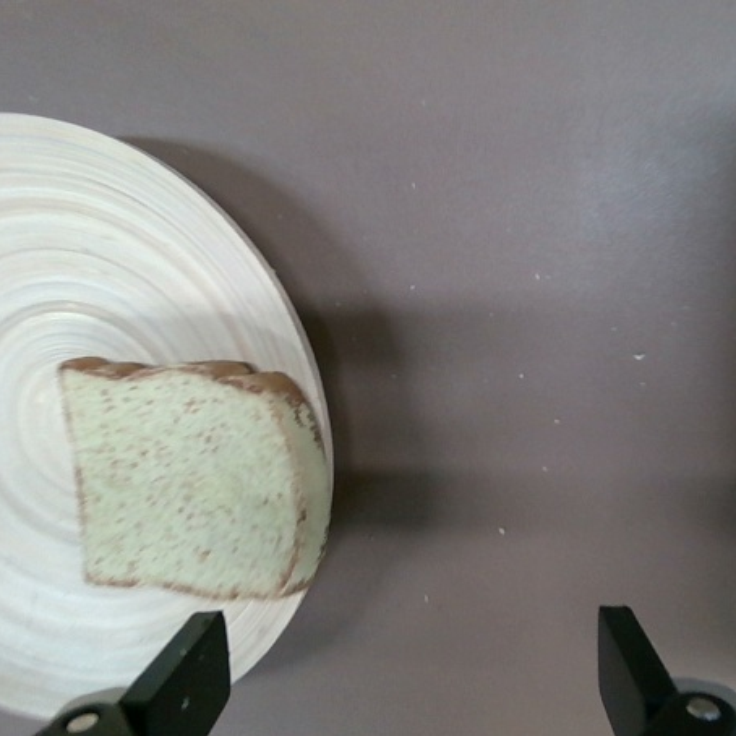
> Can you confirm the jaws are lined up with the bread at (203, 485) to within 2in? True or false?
false
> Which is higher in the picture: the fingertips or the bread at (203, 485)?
In the picture, the bread at (203, 485) appears higher than the fingertips.
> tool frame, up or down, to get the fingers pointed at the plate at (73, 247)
Move the gripper up.
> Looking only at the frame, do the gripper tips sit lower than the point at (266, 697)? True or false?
False.
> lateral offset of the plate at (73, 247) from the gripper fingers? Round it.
Best guess: 18cm left.
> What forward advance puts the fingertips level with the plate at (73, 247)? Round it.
I'd say 17cm.
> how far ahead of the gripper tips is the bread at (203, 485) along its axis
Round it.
I'd say 13cm.
